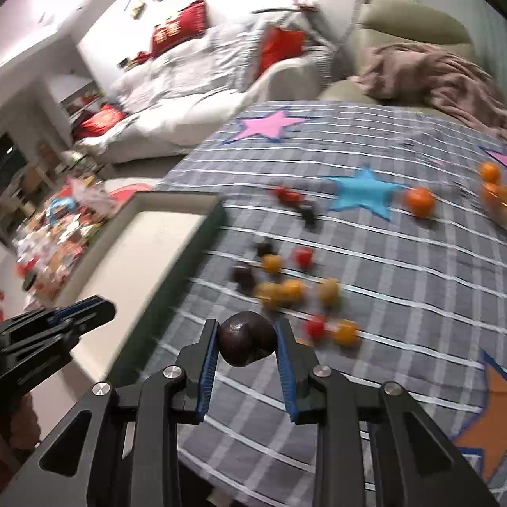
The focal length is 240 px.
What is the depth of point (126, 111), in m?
2.04
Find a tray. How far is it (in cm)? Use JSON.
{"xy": [142, 249], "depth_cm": 34.9}
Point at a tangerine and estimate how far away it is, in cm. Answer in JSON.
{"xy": [419, 201], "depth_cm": 22.0}
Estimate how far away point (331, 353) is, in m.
0.19
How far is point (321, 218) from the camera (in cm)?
28.2
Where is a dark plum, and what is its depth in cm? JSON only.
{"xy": [246, 344], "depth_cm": 10.6}
